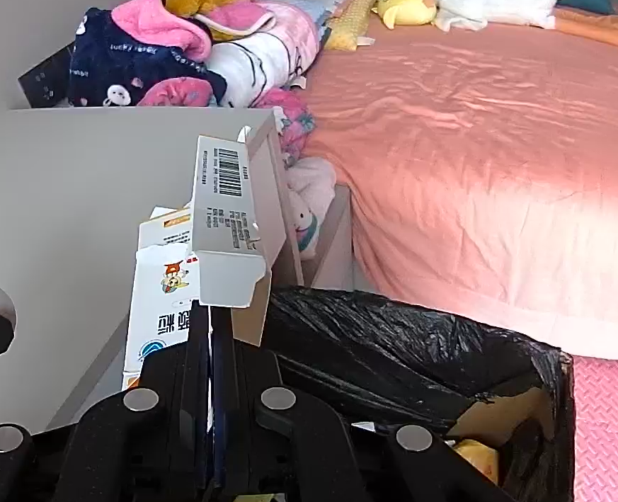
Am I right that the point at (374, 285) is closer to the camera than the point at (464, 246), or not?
No.
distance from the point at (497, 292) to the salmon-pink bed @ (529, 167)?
265 millimeters.
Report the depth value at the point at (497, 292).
870 millimeters.
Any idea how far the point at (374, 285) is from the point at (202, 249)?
881 millimeters.
